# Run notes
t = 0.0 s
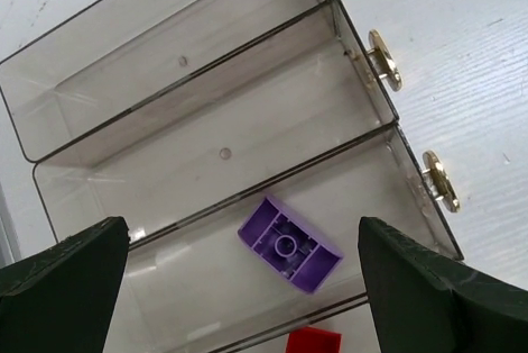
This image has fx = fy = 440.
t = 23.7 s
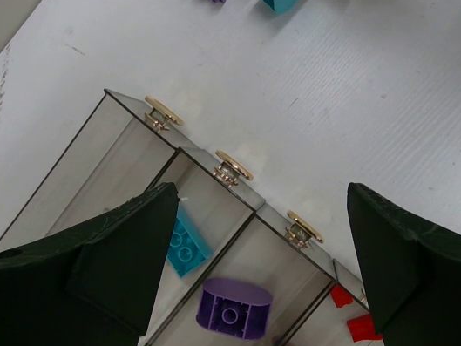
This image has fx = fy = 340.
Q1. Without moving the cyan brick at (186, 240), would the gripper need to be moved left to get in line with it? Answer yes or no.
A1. Yes

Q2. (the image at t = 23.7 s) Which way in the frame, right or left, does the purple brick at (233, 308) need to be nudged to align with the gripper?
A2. Right

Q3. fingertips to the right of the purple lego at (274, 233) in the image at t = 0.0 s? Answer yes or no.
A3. No

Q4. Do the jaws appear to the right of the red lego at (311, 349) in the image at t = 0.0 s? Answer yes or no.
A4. No

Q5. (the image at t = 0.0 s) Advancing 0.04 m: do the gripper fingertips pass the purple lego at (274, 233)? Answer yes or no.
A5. No

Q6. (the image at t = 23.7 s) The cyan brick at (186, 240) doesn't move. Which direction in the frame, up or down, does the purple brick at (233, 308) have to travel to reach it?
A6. Up

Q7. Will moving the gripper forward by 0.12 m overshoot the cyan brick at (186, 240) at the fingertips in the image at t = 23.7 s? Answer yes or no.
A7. Yes

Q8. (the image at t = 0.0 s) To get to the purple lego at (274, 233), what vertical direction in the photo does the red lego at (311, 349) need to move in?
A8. Up

